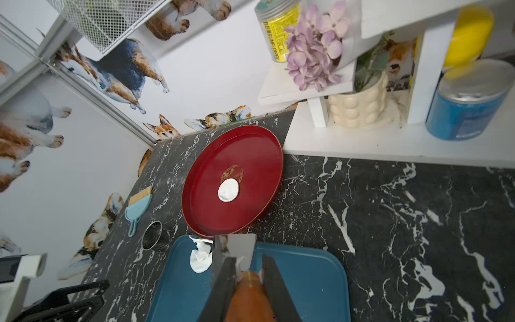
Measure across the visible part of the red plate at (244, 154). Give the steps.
True size ~ 30.3 cm
Opposite edges: (184, 218), (280, 146)
Size in the image = sqrt((280 - 184)**2 + (218 - 146)**2) = 120 px
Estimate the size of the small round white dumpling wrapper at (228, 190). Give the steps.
True size ~ 6.0 cm
Opposite edges: (228, 178), (228, 201)
Size in the image = 201 - 178 = 23 px
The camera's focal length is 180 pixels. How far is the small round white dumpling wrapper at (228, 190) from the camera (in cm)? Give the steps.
Distance = focal length * true size / size in the image = 180 * 6.0 / 23 = 47.0 cm
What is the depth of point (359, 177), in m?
0.34
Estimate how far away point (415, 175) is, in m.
0.29
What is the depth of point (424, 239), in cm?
25.0
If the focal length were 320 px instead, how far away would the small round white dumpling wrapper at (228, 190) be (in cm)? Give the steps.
Distance = focal length * true size / size in the image = 320 * 6.0 / 23 = 83.5 cm
